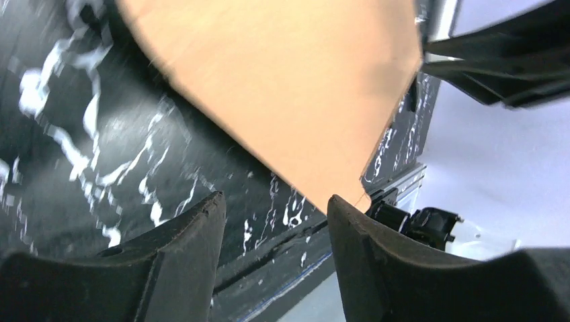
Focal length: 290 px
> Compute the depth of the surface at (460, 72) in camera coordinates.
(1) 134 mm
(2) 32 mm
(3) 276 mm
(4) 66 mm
(3)
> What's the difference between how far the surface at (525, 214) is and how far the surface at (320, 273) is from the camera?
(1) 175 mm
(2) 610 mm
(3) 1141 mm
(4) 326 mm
(1)
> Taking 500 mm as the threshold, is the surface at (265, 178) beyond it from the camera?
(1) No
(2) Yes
(1)
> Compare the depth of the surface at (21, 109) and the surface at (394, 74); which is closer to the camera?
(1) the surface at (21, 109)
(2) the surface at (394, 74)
(1)
